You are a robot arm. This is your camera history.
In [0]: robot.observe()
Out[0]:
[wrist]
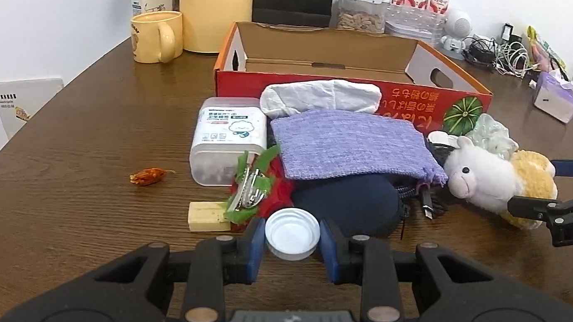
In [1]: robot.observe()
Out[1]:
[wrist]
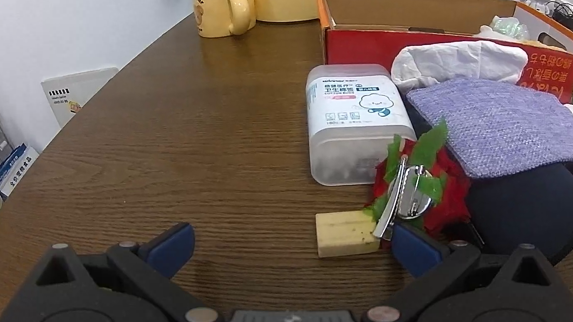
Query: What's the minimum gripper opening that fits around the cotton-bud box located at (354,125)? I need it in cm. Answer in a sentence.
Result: The width across the cotton-bud box located at (354,125) works out to 6.0 cm.
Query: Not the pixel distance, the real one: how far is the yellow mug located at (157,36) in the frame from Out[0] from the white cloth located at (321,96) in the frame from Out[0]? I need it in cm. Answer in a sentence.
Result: In the real scene, the yellow mug located at (157,36) in the frame from Out[0] and the white cloth located at (321,96) in the frame from Out[0] are separated by 33.5 cm, point to point.
